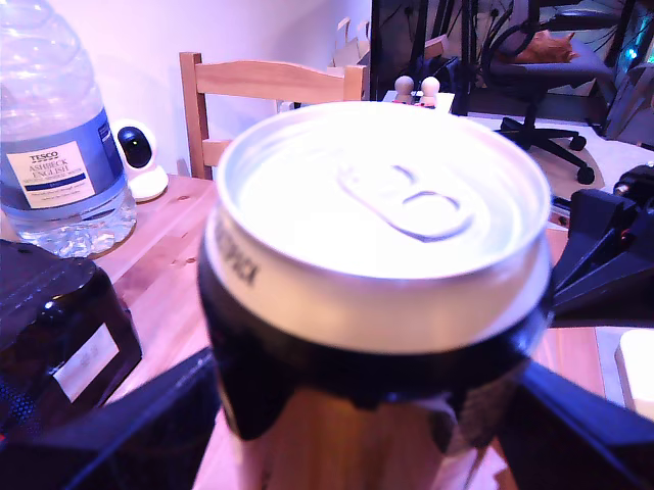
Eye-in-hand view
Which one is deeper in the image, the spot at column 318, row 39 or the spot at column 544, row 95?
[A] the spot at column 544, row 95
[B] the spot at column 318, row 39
[A]
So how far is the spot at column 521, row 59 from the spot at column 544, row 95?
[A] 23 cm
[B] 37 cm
[B]
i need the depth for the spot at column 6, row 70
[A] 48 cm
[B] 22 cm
[A]
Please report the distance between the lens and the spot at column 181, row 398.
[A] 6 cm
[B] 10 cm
[B]
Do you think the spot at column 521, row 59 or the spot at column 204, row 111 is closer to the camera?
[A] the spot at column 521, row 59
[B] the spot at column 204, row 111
[B]
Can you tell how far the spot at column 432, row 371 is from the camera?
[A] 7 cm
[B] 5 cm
[A]
